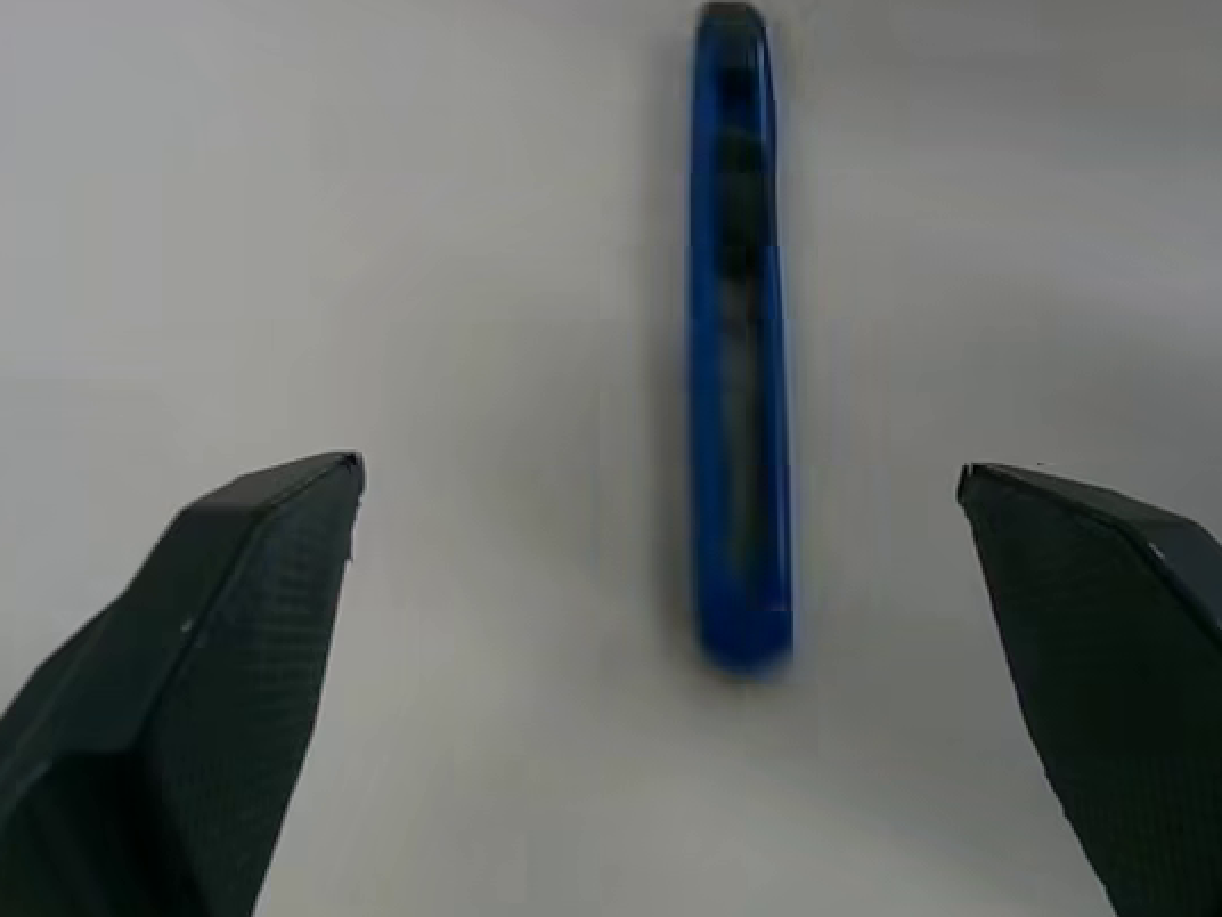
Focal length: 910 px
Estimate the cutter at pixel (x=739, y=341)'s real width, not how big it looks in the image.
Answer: Approximately 1.7 centimeters.
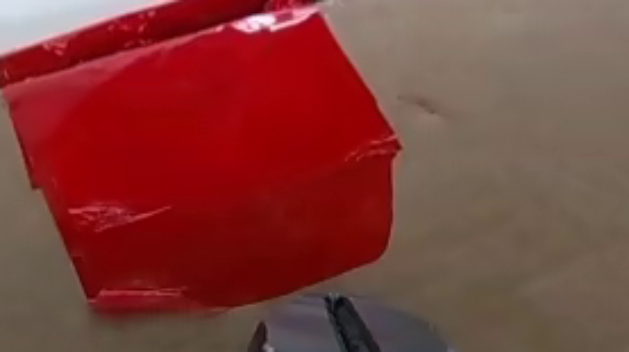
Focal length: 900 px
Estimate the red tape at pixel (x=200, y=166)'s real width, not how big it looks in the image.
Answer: Approximately 4.5 centimeters.
